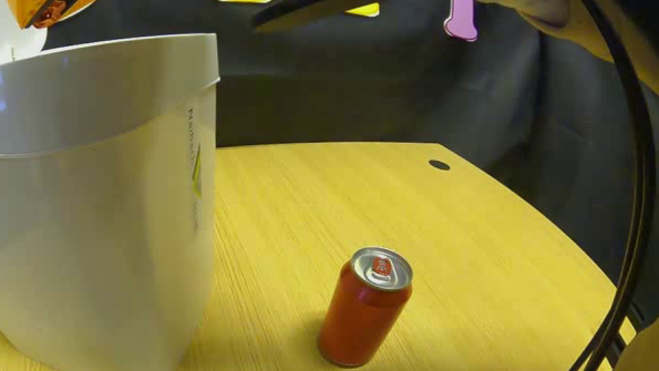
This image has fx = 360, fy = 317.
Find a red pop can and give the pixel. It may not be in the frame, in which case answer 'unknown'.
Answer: column 366, row 307
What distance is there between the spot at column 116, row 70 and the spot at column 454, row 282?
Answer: 445 mm
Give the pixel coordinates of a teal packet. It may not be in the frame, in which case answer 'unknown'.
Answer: unknown
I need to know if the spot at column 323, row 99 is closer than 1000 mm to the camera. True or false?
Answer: true
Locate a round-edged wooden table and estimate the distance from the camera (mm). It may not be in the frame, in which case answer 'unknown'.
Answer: column 492, row 215, 641 mm
